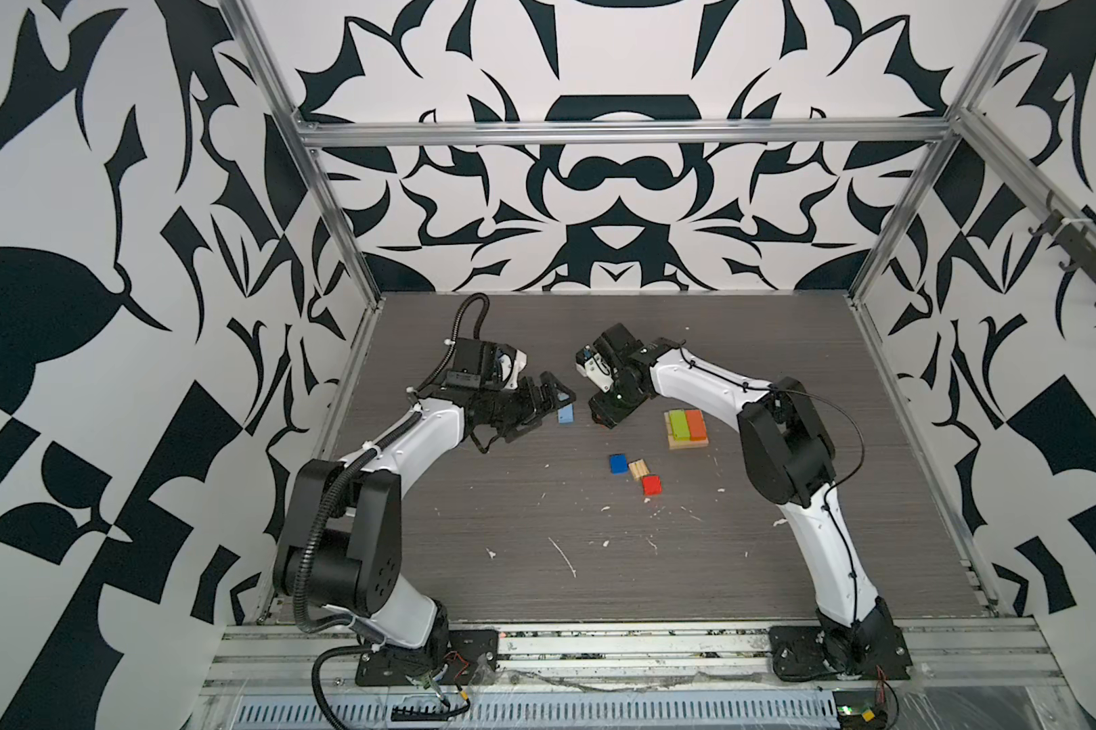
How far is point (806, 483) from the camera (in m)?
0.61
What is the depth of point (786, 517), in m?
0.64
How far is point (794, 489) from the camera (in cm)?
58.8
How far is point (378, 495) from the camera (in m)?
0.46
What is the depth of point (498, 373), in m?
0.80
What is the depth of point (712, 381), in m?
0.67
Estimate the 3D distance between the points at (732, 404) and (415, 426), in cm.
37.4
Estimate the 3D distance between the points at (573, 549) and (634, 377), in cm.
32.3
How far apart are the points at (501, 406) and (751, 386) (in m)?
0.37
